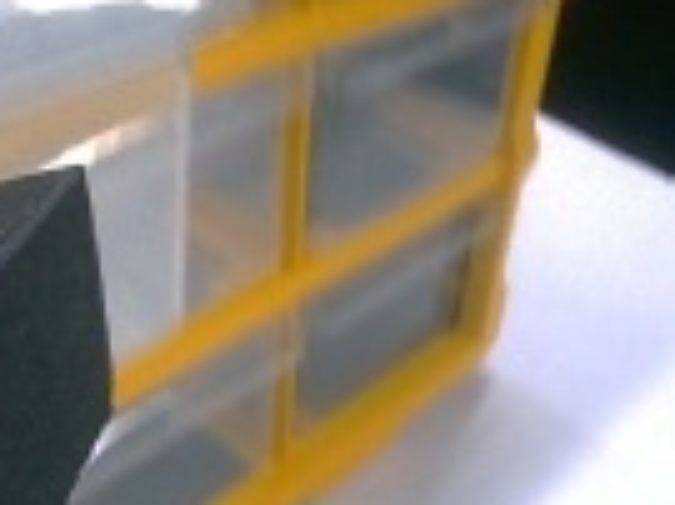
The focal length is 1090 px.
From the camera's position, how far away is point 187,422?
1.164 feet

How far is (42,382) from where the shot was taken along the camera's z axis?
0.315ft

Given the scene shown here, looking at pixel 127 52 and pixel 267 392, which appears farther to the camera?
pixel 267 392

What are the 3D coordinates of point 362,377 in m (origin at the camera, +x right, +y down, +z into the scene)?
(0.011, 0.054, 0.465)

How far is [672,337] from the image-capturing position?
56.1 centimetres

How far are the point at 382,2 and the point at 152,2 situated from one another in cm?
21.0

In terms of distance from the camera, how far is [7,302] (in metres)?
0.090

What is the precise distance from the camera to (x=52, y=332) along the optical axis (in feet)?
0.323

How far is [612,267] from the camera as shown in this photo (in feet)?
1.994

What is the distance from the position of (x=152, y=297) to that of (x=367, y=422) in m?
0.277

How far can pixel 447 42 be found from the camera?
0.379 metres

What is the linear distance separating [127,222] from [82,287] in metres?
0.075

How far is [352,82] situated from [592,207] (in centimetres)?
34.7

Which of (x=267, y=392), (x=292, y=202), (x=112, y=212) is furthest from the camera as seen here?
(x=267, y=392)

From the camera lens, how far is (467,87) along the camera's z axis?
41.4cm

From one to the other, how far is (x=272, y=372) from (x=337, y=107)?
0.094 m

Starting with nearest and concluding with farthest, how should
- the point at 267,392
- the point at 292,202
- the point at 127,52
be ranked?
the point at 127,52 < the point at 292,202 < the point at 267,392

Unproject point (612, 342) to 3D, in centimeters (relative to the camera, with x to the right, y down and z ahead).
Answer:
(14.3, 4.7, 55.1)

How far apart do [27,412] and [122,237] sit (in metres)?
0.089

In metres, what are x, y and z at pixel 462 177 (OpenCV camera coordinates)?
(0.051, -0.030, 0.443)

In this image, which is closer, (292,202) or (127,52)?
(127,52)

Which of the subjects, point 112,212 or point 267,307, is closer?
point 112,212

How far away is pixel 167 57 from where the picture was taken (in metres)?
0.162
